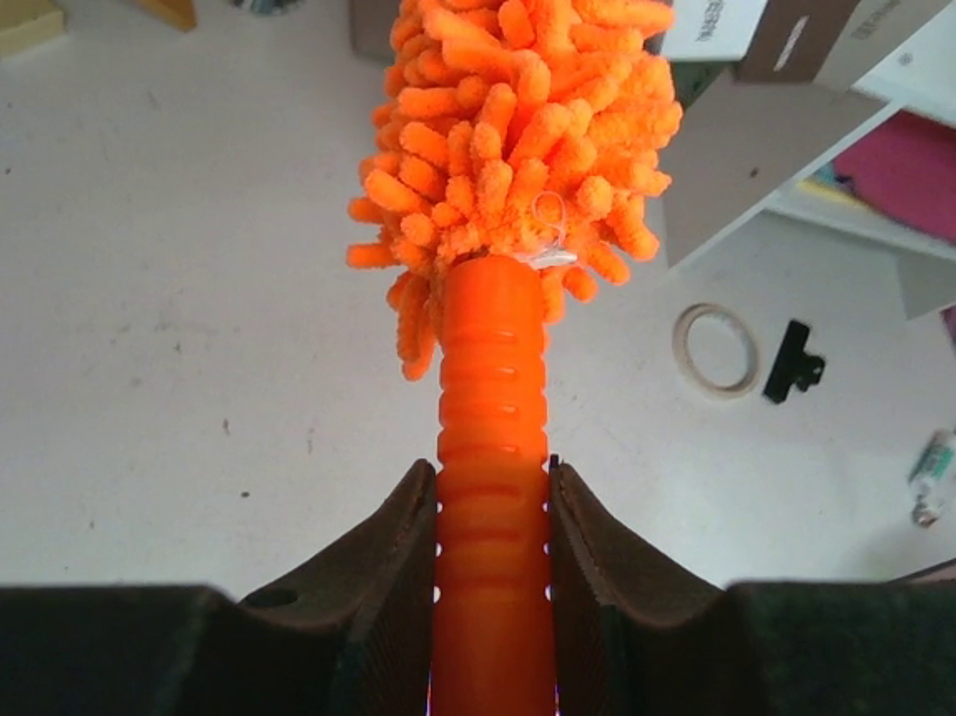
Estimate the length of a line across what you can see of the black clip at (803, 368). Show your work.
True span: about 4.5 cm
Endpoints: (777, 358), (820, 375)
Span in pixels = sqrt((820 - 777)^2 + (375 - 358)^2) = 46 px
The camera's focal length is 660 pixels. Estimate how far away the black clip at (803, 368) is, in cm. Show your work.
Distance from the camera = focal length * true span / span in pixels = 660 * 4.5 / 46 = 64.6 cm
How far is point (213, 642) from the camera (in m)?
0.035
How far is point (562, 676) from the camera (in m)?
0.102
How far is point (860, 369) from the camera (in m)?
0.677
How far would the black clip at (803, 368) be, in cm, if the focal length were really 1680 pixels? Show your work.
Distance from the camera = focal length * true span / span in pixels = 1680 * 4.5 / 46 = 164.3 cm
